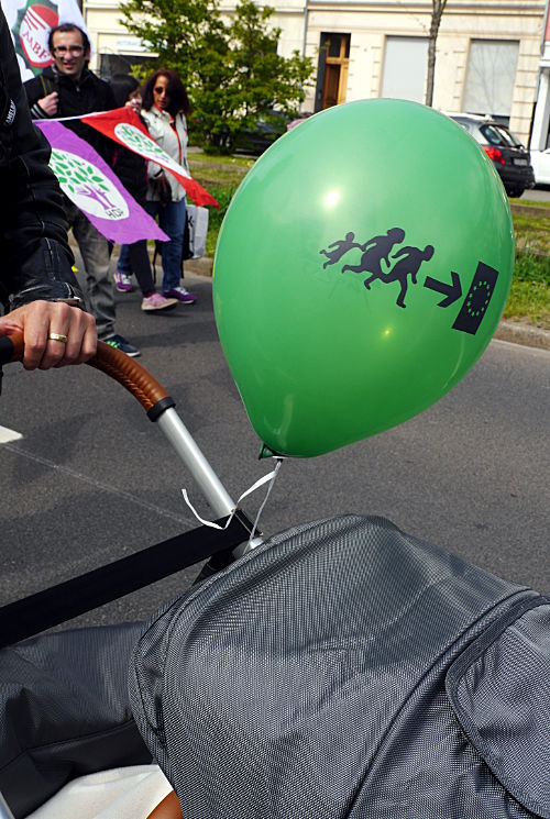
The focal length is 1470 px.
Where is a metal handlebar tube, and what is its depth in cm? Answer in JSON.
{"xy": [196, 463], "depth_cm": 134.6}
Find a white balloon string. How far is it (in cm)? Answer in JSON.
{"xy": [249, 491], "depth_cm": 129.5}
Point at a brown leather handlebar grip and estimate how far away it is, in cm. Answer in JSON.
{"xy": [129, 375], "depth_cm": 132.6}
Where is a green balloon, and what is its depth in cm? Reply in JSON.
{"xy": [359, 274], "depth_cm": 123.1}
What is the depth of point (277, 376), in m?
1.27
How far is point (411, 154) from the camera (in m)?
1.25
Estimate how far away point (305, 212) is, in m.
1.24
